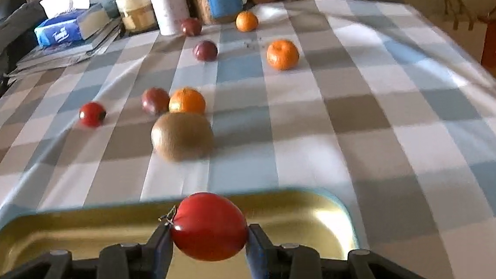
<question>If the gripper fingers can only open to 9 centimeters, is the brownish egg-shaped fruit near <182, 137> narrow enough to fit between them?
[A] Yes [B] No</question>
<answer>A</answer>
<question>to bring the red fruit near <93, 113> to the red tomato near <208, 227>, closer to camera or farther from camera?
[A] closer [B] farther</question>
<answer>A</answer>
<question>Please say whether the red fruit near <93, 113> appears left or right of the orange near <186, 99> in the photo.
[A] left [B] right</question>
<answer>A</answer>
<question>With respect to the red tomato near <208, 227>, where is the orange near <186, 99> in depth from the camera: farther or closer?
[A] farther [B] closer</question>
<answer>A</answer>
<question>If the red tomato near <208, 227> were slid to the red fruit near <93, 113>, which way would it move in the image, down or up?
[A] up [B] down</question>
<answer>A</answer>
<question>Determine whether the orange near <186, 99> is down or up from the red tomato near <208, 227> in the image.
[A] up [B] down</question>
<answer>A</answer>
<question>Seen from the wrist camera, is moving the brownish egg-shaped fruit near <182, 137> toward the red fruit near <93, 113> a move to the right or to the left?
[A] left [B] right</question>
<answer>A</answer>
